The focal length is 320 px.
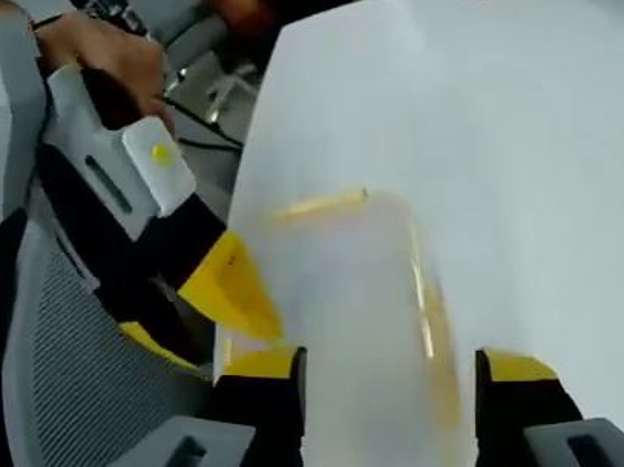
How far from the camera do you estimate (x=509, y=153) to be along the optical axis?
20.9 centimetres

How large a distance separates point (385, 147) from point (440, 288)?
130 millimetres

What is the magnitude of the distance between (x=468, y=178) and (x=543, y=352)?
13.7cm

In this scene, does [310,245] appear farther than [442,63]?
No

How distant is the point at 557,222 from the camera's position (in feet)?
0.57

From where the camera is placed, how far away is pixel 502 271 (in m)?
0.18

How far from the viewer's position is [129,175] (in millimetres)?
90

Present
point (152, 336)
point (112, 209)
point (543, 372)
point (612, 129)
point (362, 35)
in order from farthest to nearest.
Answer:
1. point (362, 35)
2. point (612, 129)
3. point (152, 336)
4. point (112, 209)
5. point (543, 372)

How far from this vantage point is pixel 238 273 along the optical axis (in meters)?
0.11

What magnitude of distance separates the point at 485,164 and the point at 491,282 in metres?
0.09

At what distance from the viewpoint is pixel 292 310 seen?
9.47 inches

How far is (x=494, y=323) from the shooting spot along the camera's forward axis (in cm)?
17.2

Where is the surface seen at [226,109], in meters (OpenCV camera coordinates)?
(-0.532, -0.707, 1.777)

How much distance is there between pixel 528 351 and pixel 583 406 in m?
0.06

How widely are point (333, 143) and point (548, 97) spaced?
0.669 ft

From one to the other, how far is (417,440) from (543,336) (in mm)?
101

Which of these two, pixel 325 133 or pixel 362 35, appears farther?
pixel 362 35

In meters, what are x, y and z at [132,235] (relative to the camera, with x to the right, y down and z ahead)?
(-0.061, 0.002, 0.097)

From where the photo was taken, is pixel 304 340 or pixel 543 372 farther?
pixel 304 340

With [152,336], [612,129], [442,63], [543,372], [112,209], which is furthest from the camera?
[442,63]

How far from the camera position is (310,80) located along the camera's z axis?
1.161ft

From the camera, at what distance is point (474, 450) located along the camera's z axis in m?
0.15

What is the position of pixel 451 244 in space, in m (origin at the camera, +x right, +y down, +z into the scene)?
(0.093, 0.008, 0.205)
